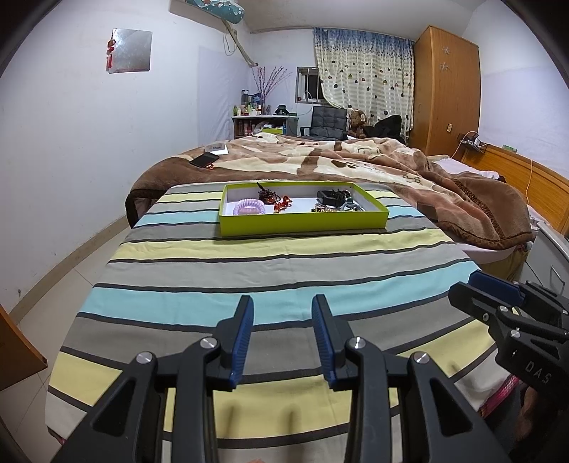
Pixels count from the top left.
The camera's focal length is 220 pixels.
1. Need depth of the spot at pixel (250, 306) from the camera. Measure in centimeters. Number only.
11.1
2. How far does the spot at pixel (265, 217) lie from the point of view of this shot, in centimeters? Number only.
30.5
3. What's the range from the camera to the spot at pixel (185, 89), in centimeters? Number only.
148.7
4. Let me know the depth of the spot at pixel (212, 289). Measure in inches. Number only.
8.8
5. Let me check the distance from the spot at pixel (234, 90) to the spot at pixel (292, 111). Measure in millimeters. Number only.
809
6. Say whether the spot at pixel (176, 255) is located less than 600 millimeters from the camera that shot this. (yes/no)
yes
